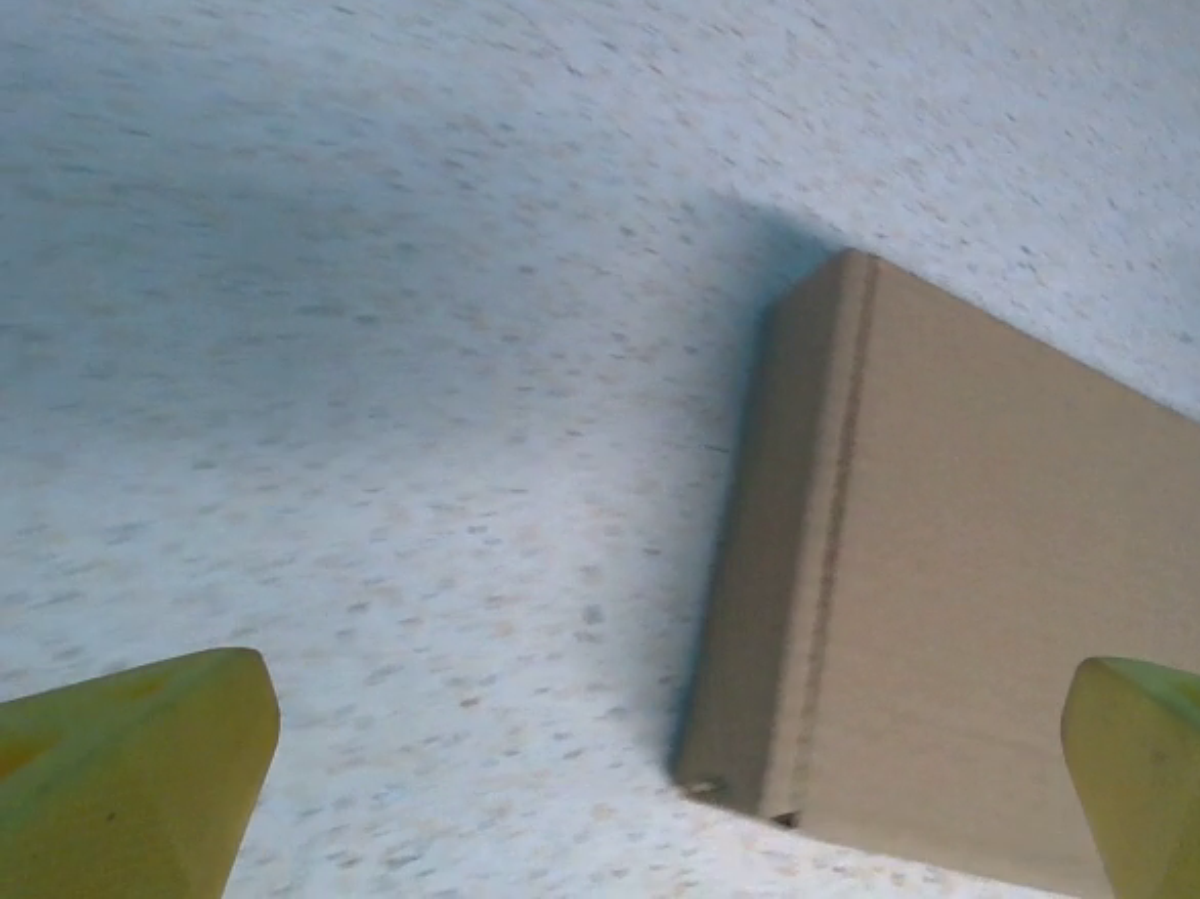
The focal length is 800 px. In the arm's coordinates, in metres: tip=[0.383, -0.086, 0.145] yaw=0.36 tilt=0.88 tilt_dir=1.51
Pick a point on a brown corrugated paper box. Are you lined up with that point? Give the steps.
Brown corrugated paper box: pixel (967, 515)
Where the gripper would land if lowered straight down: (441, 676)
Error right in the picture ≈ 0.136 m
Error up in the picture ≈ 0.046 m
Picture right, in the arm's axes = (cos(yaw), sin(yaw)) = (cos(0.36), sin(0.36)) = (0.936, 0.352)
Picture up, in the arm's axes = (-sin(yaw), cos(yaw)) = (-0.352, 0.936)
Move = error right × picture right + error up × picture up = 0.136 × (0.936, 0.352) + 0.046 × (-0.352, 0.936) = (0.111, 0.091) m
Target = tip + move = (0.383, -0.086) + (0.111, 0.091) = (0.494, 0.005) m
Length of the move = √(0.111² + 0.091²) = 0.144 m
Lined up (within 0.02 m)? 0.144 ≥ 0.02, so no
